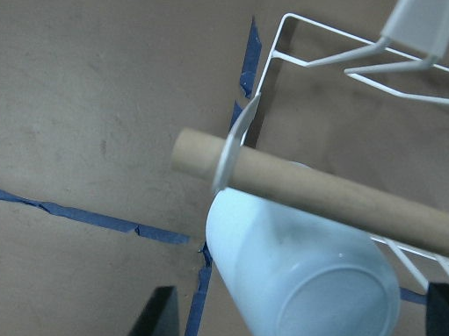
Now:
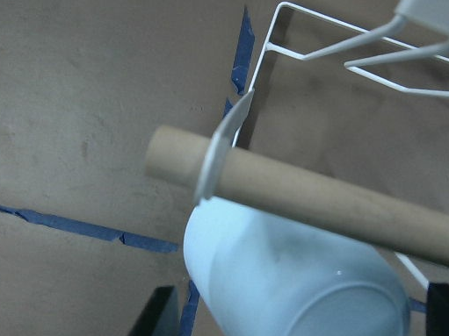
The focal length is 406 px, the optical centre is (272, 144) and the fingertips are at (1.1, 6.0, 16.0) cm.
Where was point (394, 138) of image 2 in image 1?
[392, 139]
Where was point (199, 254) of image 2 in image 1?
[217, 236]
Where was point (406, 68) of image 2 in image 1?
[402, 75]
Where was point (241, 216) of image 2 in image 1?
[251, 204]
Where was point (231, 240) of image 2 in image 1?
[243, 225]
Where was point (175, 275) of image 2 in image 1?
[186, 264]
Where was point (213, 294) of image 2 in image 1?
[227, 269]
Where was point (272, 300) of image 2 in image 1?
[274, 276]
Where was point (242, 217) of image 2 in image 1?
[252, 205]
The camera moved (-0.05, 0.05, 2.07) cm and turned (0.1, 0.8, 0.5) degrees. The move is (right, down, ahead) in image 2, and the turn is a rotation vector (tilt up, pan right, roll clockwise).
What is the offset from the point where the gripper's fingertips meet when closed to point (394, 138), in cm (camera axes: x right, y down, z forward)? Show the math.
In image 1: (392, 139)
Lens distortion: small
Corrected for the turn = (392, 139) rotated by (-0.1, -0.8, -0.5) degrees = (386, 139)
Disparity in x = 386 - 394 = -8 px, too small to triangulate
Depth ~ 27.0 cm
Right of the camera = (x - centre x) * depth / focal length = (394 - 272) * 27.0 / 406 = 8.1 cm
Down from the camera = (y - centre y) * depth / focal length = (138 - 144) * 27.0 / 406 = -0.4 cm
From the fingertips = (right, down, depth) - fingertips = (8.1, -0.4, 27.0) - (1.1, 6.0, 16.0) = (7.0, -6.4, 11.0) cm
If I closed now, would that point be between the fingertips? no
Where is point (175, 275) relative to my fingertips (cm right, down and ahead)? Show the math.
In image 1: (186, 264)
Lens distortion: small
Corrected for the turn = (186, 264) rotated by (-0.1, -0.8, -0.5) degrees = (181, 266)
Disparity in y = 266 - 275 = -9 px, too small to triangulate
Depth ~ 29.4 cm
Right of the camera = (x - centre x) * depth / focal length = (175 - 272) * 29.4 / 406 = -7.0 cm
Down from the camera = (y - centre y) * depth / focal length = (275 - 144) * 29.4 / 406 = 9.5 cm
From the fingertips = (right, down, depth) - fingertips = (-7.0, 9.5, 29.4) - (1.1, 6.0, 16.0) = (-8.1, 3.5, 13.4) cm
If I closed now, would that point be between the fingertips? no
